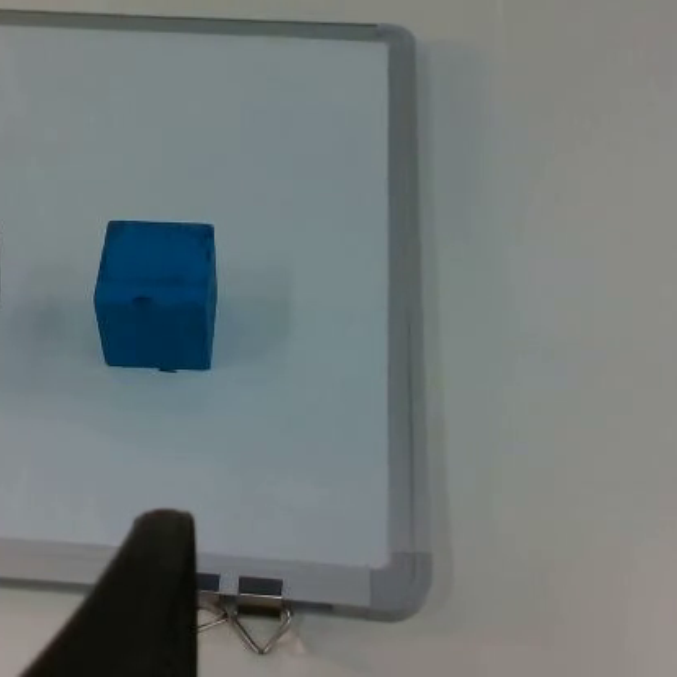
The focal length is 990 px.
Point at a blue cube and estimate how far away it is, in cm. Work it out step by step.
Position in the image: (154, 288)
Edge pixels: (153, 366), (159, 222)
Size in the image = sqrt((159 - 153)**2 + (366 - 222)**2) = 144 px
True size ~ 6.6 cm
Depth = focal length * true size / size in the image = 990 * 6.6 / 144 = 45.4 cm
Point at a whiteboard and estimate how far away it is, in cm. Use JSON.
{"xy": [56, 125], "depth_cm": 58.4}
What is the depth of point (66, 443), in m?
0.442
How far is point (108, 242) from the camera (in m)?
0.448
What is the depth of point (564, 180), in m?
0.554
